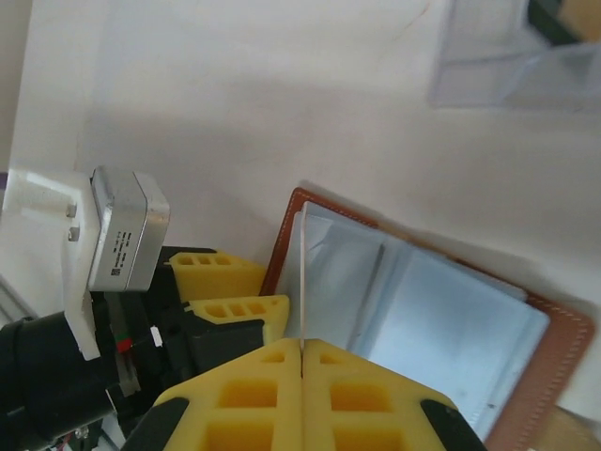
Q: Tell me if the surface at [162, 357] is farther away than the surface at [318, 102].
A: No
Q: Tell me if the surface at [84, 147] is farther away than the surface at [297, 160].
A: Yes
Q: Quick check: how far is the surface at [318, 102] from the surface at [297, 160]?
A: 3.7 cm
